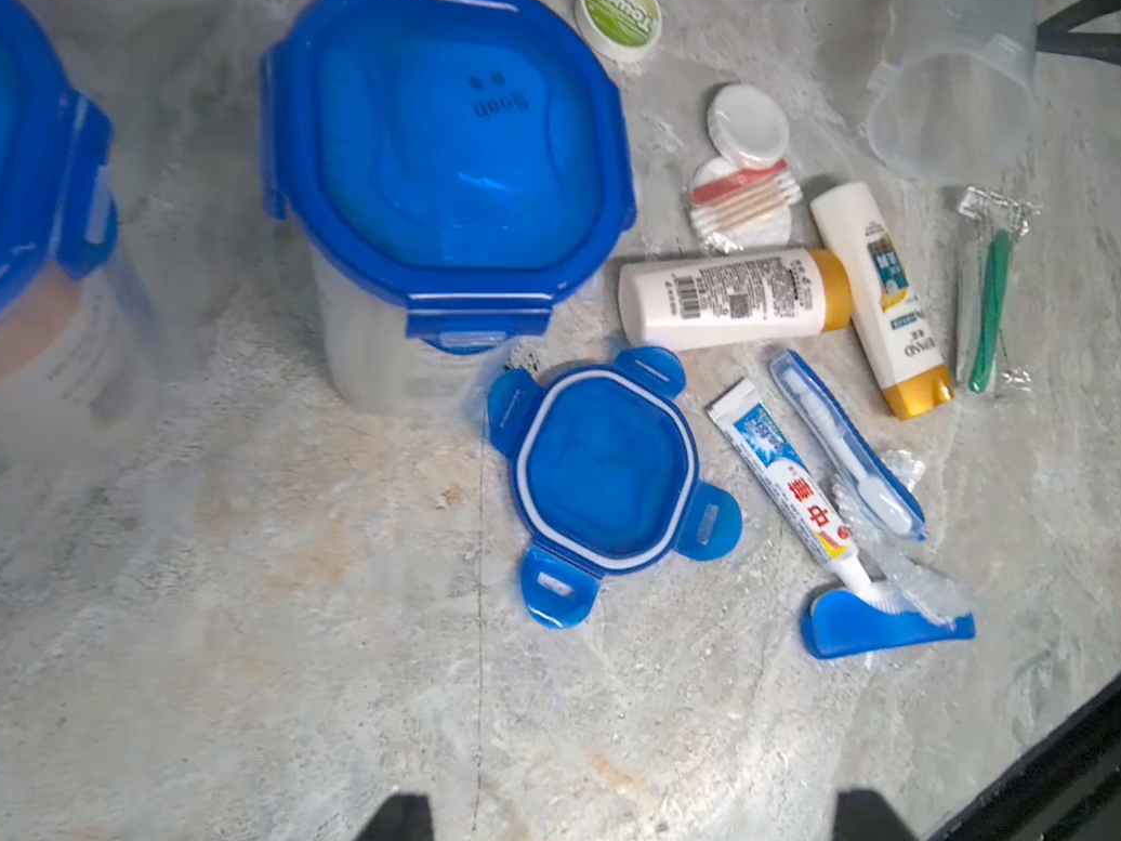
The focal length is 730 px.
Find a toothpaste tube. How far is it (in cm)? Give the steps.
Location: (741, 415)
Opposite edges: (726, 393), (877, 595)
Apparent size = sqrt((877 - 726)**2 + (595 - 393)**2) = 252 px
Actual size ~ 11.8 cm
Depth = focal length * actual size / apparent size = 730 * 11.8 / 252 = 34.2 cm
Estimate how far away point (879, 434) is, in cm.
38.0
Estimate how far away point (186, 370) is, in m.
0.27
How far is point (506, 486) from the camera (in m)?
0.30
